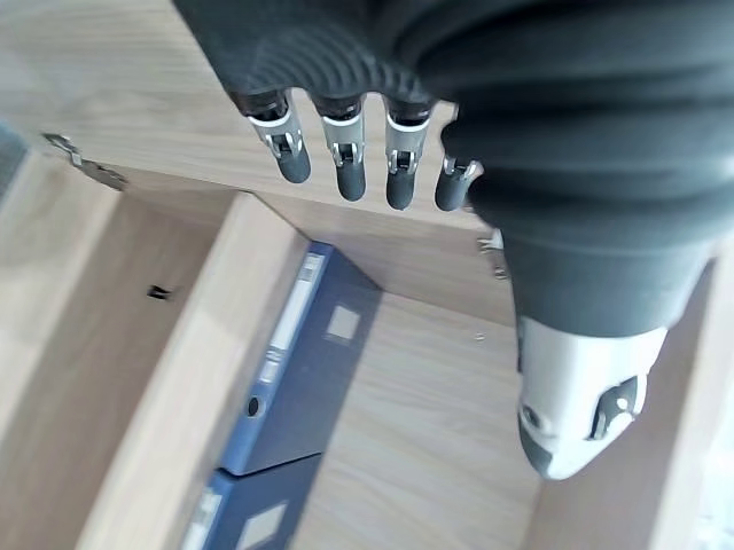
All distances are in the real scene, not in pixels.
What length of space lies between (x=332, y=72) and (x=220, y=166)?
1.008 ft

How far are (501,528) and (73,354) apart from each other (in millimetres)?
715

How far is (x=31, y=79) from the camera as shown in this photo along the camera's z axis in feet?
1.153

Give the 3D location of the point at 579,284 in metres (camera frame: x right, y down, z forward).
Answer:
(0.034, -0.001, 0.059)

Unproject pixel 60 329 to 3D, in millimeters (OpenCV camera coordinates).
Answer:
(-495, 58, 566)

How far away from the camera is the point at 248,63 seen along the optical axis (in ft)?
0.259

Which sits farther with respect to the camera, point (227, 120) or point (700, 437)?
point (227, 120)

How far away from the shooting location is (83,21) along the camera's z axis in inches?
9.98

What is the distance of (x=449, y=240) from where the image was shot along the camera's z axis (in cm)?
30.5

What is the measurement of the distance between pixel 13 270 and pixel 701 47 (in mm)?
710

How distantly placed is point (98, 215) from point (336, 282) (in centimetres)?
40.8

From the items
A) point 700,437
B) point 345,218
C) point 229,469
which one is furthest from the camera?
point 229,469

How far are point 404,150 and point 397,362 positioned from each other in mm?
500

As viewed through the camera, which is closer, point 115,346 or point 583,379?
point 583,379

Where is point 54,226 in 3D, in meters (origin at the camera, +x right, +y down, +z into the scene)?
(-0.469, -0.098, 0.527)

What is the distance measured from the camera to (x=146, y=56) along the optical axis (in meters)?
0.259

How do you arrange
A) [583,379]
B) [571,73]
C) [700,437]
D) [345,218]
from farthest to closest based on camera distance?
[345,218] > [700,437] > [583,379] > [571,73]

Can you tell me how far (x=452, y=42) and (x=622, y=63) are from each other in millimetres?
22

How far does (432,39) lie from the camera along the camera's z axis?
0.053 m

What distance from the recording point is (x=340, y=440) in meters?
0.606

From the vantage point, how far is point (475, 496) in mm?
522

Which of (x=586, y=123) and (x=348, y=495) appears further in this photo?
(x=348, y=495)

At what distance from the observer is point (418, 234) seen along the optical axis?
317 mm
